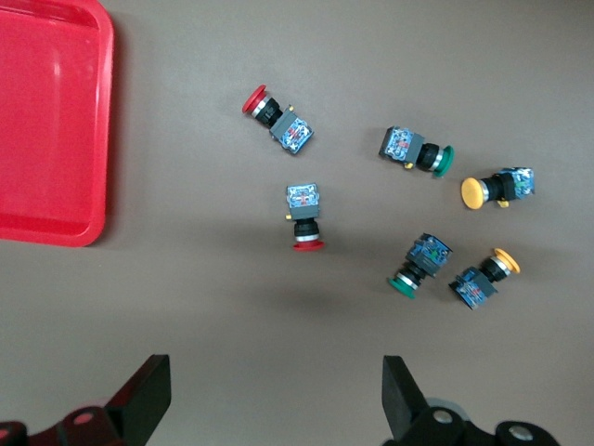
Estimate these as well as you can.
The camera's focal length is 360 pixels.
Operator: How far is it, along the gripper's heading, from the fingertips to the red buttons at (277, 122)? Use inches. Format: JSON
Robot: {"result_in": 9}
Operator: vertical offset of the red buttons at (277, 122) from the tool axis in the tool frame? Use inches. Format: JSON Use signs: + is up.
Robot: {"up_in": 6}
